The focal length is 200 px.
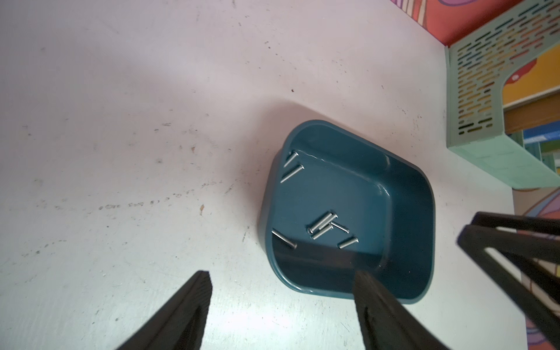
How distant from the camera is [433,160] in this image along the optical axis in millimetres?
404

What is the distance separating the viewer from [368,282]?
0.083 m

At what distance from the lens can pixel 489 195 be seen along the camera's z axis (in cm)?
48.1

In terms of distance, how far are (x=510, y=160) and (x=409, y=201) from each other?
1.071 ft

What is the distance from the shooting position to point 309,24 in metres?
0.317

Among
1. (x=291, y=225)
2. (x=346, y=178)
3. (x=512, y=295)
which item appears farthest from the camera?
(x=346, y=178)

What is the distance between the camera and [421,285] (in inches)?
9.93

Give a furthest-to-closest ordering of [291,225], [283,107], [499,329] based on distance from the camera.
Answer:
[499,329] > [283,107] > [291,225]

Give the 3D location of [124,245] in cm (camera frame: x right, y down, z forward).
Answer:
(-14.7, 6.5, 18.4)

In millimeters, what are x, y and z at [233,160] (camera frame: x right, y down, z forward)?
(-57, -13, 236)

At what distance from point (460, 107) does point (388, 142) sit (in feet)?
0.764

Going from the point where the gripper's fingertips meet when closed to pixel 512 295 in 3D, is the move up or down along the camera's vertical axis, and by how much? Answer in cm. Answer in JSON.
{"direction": "down", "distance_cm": 2.8}

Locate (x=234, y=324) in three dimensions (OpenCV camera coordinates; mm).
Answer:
(-50, 155, 213)

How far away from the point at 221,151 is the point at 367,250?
9.87 inches

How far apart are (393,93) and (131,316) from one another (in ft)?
1.606

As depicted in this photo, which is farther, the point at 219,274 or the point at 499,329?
the point at 499,329

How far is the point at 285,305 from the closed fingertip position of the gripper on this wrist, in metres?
0.175

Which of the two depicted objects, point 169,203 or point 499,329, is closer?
point 169,203

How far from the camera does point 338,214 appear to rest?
0.285 meters

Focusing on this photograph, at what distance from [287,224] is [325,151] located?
10.5 cm

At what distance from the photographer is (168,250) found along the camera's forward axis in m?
0.197

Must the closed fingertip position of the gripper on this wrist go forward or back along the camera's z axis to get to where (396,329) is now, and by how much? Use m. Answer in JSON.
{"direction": "back", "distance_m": 0.033}

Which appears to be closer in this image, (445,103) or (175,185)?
(175,185)

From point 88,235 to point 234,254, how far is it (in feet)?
0.437

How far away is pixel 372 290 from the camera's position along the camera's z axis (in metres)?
0.078

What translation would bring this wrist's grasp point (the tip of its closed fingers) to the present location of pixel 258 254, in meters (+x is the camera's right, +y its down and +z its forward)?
(-0.026, 0.042, 0.138)

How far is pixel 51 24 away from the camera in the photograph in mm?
184
